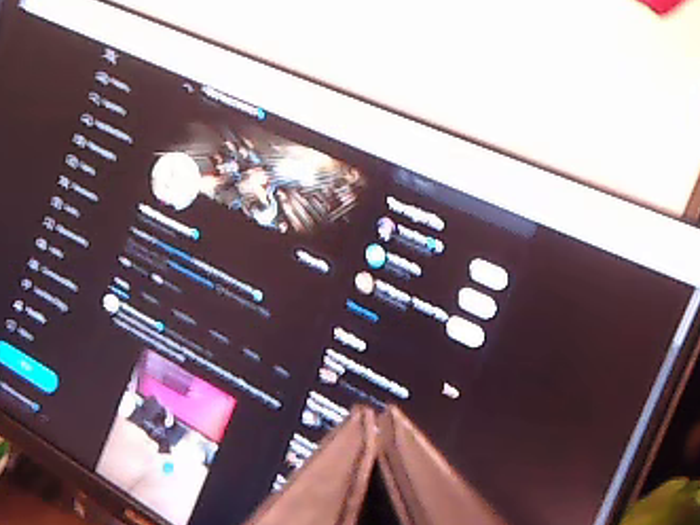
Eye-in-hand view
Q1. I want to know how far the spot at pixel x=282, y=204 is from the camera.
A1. 63.3cm.

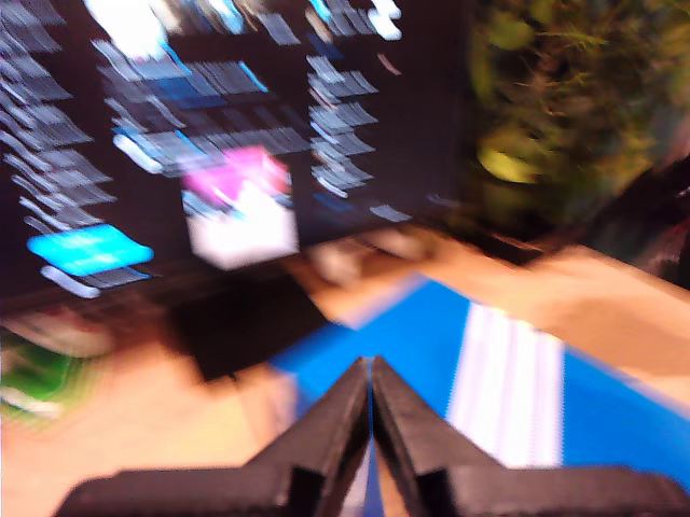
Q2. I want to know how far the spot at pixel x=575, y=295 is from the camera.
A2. 70.6cm.

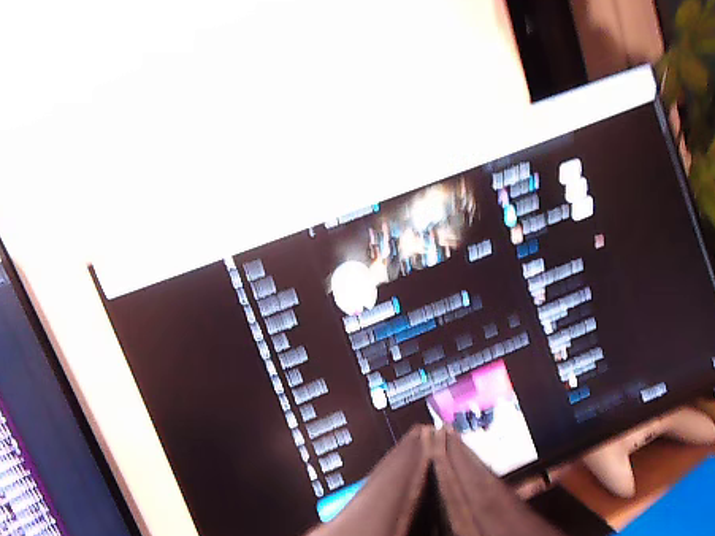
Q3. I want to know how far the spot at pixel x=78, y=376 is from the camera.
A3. 66.1cm.

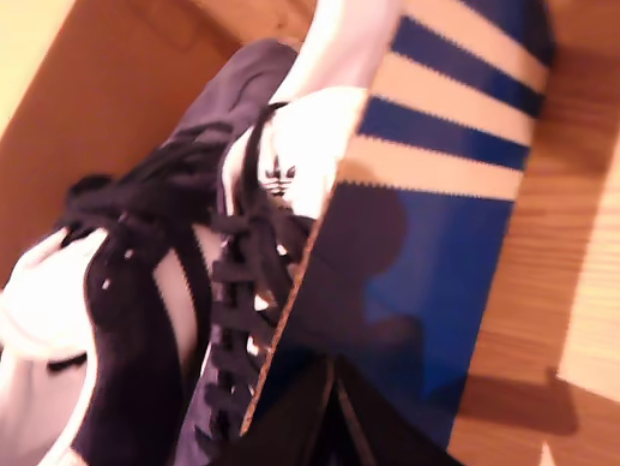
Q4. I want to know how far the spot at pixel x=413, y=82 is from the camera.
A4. 14.9cm.

